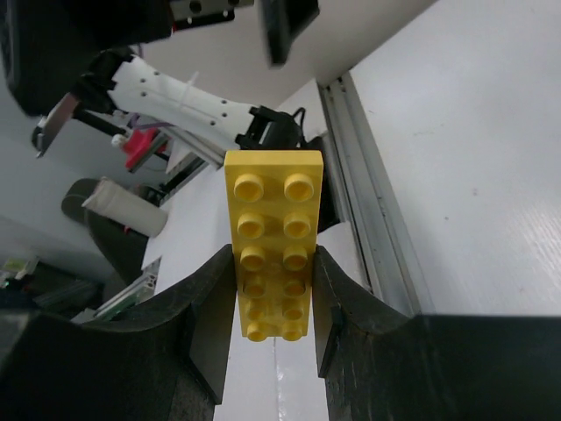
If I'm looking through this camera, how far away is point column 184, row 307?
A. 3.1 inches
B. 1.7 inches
A
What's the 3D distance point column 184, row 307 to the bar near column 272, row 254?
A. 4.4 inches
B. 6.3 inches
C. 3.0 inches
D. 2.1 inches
D
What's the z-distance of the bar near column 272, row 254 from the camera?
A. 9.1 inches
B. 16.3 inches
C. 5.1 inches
C
